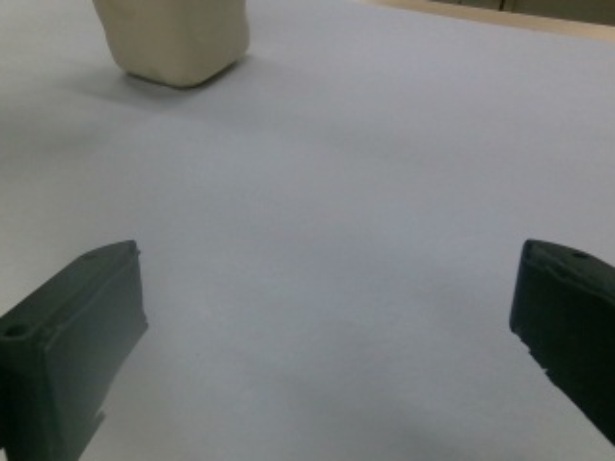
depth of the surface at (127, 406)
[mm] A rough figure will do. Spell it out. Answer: One hundred thirty-three millimetres.
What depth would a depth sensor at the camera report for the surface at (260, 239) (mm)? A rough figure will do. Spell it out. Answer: One hundred eighty-four millimetres.
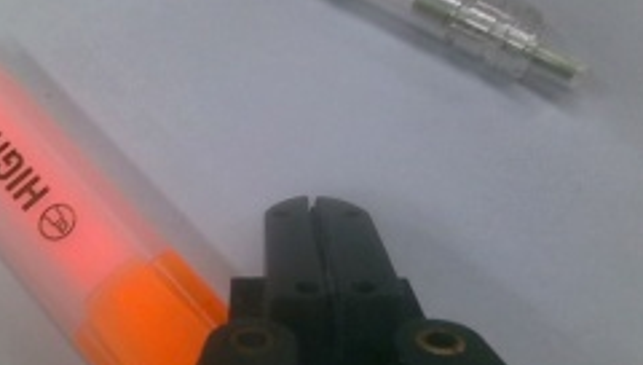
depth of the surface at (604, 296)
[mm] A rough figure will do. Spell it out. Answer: One hundred eleven millimetres.
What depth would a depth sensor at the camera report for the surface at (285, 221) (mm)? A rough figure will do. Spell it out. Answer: Ninety-two millimetres.
